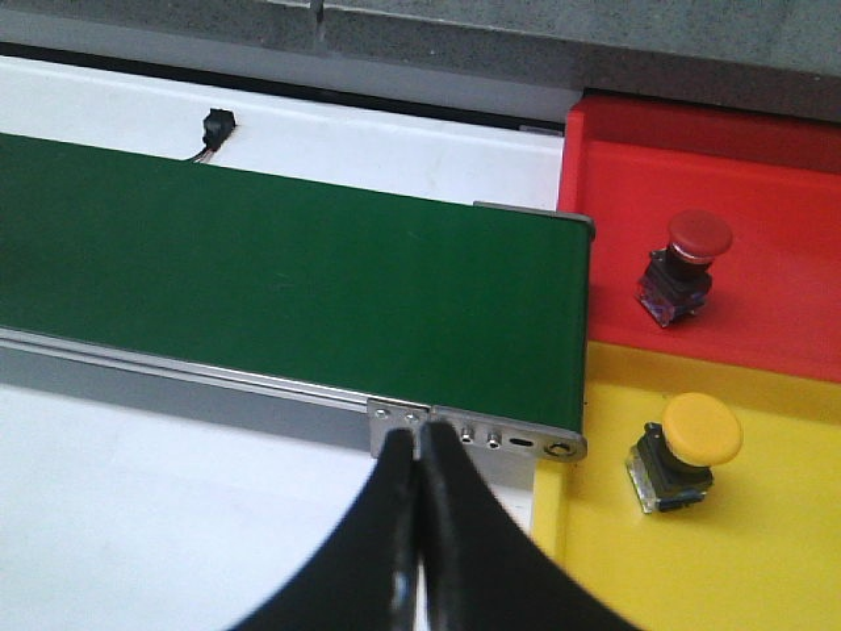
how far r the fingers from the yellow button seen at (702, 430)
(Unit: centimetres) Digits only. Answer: 24.4
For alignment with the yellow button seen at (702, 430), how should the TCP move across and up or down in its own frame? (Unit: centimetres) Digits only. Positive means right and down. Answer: +13.5, +9.9
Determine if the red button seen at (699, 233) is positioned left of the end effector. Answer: no
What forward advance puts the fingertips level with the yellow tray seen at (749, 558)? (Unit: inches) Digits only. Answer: 7.3
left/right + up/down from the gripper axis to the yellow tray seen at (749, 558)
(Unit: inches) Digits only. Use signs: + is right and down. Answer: +6.9, +7.2
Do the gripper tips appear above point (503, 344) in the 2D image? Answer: no
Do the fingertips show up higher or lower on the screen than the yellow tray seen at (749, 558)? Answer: higher
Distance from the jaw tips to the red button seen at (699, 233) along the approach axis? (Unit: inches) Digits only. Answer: 11.3
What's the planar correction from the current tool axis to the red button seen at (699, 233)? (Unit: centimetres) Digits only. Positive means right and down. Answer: +16.7, +3.0
